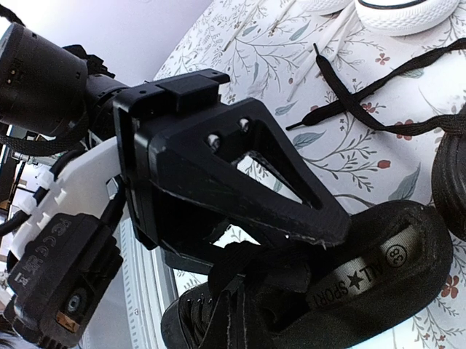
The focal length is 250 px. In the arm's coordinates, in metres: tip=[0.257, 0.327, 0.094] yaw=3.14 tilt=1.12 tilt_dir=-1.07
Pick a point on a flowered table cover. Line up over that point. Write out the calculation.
Flowered table cover: pixel (369, 167)
Where the gripper would land: (327, 288)
Gap right in the image: about 0.045 m
Gap up in the image: about 0.076 m
Image right, in the arm's axes = (cos(yaw), sin(yaw)) = (cos(3.14), sin(3.14)) = (-1.000, 0.002)
Image up, in the arm's axes = (-sin(yaw), cos(yaw)) = (-0.002, -1.000)
Move = gap right * image right + gap up * image up = 0.045 * (-1.000, 0.002) + 0.076 * (-0.002, -1.000) = (-0.045, -0.076) m
Goal = tip + move = (0.257, 0.327) + (-0.045, -0.076) = (0.212, 0.251) m
Length of the move = sqrt((-0.045)^2 + (-0.076)^2) = 0.088 m
Lined up already (within 0.02 m)? 0.088 >= 0.02, so no
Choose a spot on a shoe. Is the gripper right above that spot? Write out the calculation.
Shoe: pixel (394, 17)
Where the gripper would land: (327, 288)
Gap right in the image: about 0.112 m
Gap up in the image: about 0.156 m
Image right, in the arm's axes = (cos(yaw), sin(yaw)) = (cos(3.14), sin(3.14)) = (-1.000, 0.002)
Image up, in the arm's axes = (-sin(yaw), cos(yaw)) = (-0.002, -1.000)
Move = gap right * image right + gap up * image up = 0.112 * (-1.000, 0.002) + 0.156 * (-0.002, -1.000) = (-0.112, -0.156) m
Goal = tip + move = (0.257, 0.327) + (-0.112, -0.156) = (0.145, 0.171) m
Length of the move = sqrt((-0.112)^2 + (-0.156)^2) = 0.192 m
Lined up (within 0.02 m)? 0.192 >= 0.02, so no
